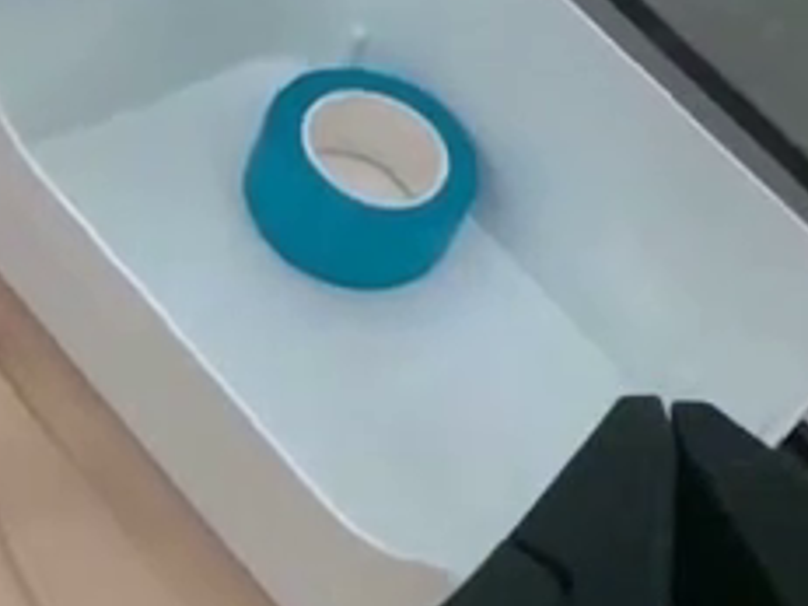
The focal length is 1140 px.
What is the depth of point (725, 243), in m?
0.298
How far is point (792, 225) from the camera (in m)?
0.285
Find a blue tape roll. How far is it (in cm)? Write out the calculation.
Pixel: (362, 243)
Endpoints: (261, 129), (455, 226)
Size in pixels = √((455 − 261)² + (226 − 129)²) = 217 px
True size ≈ 5.8 cm
Depth = focal length × true size / size in pixels = 1140 × 5.8 / 217 = 30.5 cm
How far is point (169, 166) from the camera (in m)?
0.317
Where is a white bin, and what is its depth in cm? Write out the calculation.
Pixel: (362, 422)
Endpoints: (107, 395), (570, 4)
Size in pixels = √((570 − 107)² + (395 − 4)²) = 606 px
True size ≈ 15.1 cm
Depth = focal length × true size / size in pixels = 1140 × 15.1 / 606 = 28.4 cm
